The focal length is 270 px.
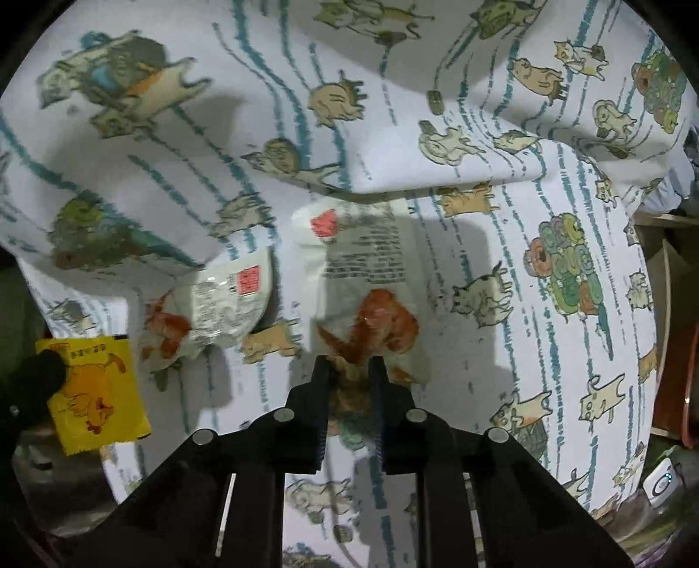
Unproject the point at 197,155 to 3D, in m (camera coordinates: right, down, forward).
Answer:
(-0.069, -0.062, 0.095)

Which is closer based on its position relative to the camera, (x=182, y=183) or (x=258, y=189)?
(x=182, y=183)

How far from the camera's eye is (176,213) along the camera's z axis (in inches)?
4.68

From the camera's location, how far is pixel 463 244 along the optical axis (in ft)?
0.501

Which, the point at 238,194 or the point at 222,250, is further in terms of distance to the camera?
the point at 222,250

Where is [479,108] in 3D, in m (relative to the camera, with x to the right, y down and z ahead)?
(0.086, -0.122, 0.130)

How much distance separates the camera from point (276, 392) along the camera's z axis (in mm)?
150

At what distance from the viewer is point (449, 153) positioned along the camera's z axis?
0.129 m

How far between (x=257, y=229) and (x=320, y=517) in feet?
0.637

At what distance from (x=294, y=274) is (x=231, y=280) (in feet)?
0.155

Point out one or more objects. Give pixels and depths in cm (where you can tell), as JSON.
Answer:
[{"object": "crumpled white wrapper", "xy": [214, 306], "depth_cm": 16.8}, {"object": "flat white wrapper", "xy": [358, 262], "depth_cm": 14.8}, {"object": "yellow packet", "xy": [94, 393]}]

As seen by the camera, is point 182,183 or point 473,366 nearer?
point 182,183

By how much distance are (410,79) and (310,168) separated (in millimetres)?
81

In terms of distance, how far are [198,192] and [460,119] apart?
0.529 ft

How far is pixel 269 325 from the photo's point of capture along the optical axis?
0.526ft

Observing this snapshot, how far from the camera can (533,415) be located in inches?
4.77

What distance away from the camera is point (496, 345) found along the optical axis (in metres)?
0.136

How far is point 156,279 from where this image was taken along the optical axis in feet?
0.559
